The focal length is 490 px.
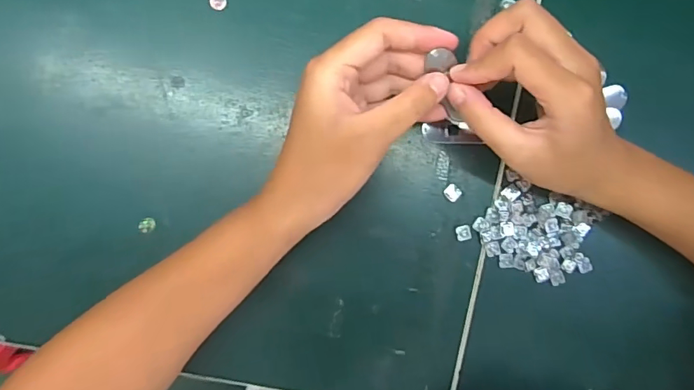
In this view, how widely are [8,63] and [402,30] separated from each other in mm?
258

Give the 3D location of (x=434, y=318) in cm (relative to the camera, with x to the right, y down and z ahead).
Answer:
(6.2, 8.5, 34.0)

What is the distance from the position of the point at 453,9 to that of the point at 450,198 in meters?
0.133

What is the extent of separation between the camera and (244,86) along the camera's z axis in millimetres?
330

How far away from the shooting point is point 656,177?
0.297 meters

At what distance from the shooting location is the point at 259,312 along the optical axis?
0.328m

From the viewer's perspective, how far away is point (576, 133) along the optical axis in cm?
25.0

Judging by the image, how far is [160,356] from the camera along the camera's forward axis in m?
0.281

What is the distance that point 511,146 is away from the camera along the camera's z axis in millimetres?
269

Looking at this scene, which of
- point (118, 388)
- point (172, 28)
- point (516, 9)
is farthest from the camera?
point (172, 28)

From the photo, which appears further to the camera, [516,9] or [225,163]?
[225,163]

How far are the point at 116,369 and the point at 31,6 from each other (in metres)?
0.236

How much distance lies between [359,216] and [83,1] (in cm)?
23.0

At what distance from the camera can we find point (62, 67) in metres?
0.328

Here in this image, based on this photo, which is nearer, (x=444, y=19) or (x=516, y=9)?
(x=516, y=9)

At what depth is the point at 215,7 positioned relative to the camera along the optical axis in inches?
12.78

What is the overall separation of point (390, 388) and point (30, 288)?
0.245 meters

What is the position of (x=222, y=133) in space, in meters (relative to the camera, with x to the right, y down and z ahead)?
(-0.081, -0.041, 0.331)

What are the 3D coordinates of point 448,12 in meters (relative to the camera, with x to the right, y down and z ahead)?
(0.072, -0.128, 0.330)

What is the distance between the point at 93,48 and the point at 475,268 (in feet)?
0.973

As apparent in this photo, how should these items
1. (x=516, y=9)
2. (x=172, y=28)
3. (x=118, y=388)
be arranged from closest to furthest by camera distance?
(x=516, y=9) → (x=118, y=388) → (x=172, y=28)

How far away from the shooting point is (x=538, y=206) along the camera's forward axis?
33.7 cm

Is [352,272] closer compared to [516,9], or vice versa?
[516,9]
